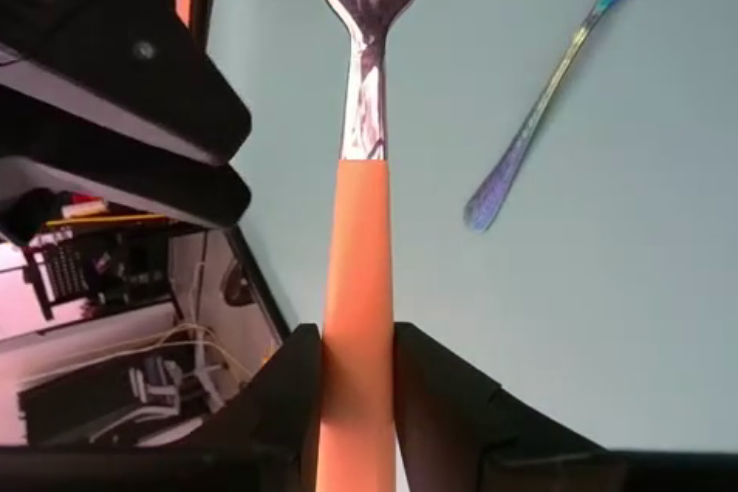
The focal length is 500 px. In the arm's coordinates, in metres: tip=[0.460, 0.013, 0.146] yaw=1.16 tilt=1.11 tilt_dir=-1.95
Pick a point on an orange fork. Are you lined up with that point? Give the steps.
Orange fork: at (362, 266)
Going straight down, the gripper lands at: (727, 237)
Offset right in the image ≈ 0.006 m (measured parallel to the ground, though from here the point appears left of the landing spot)
Offset up in the image ≈ 0.020 m (measured parallel to the ground, though from here the point appears below the landing spot)
Image right, in the arm's axes = (cos(yaw), sin(yaw)) = (cos(1.16), sin(1.16)) = (0.399, 0.917)
Image up, in the arm's axes = (-sin(yaw), cos(yaw)) = (-0.917, 0.399)
Move = offset right × image right + offset up × image up = 0.006 × (0.399, 0.917) + 0.020 × (-0.917, 0.399) = (-0.016, 0.013) m
Target = tip + move = (0.460, 0.013) + (-0.016, 0.013) = (0.444, 0.026) m
Distance to move = √((-0.016)² + 0.013²) = 0.021 m
Lined up (within 0.02 m)? 0.021 ≥ 0.02, so no
